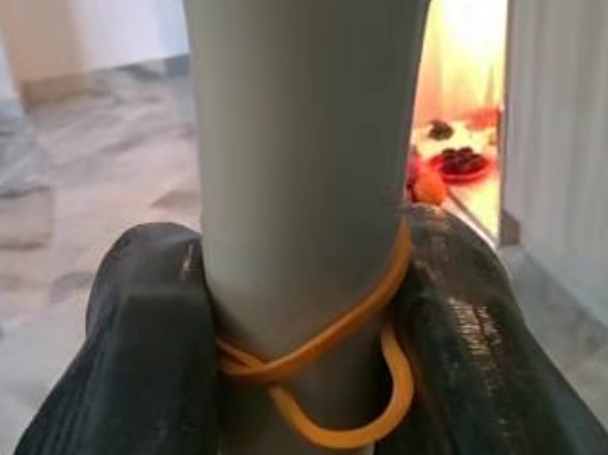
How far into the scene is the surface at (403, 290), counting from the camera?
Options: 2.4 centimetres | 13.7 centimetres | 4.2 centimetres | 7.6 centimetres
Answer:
7.6 centimetres
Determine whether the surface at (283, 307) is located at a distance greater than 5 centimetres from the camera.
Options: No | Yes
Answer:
Yes
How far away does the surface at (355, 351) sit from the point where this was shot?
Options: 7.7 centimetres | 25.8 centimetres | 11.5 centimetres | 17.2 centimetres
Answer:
7.7 centimetres
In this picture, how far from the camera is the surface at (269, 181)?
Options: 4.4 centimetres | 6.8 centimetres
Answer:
6.8 centimetres
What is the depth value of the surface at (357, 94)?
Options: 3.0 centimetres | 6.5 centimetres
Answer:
6.5 centimetres
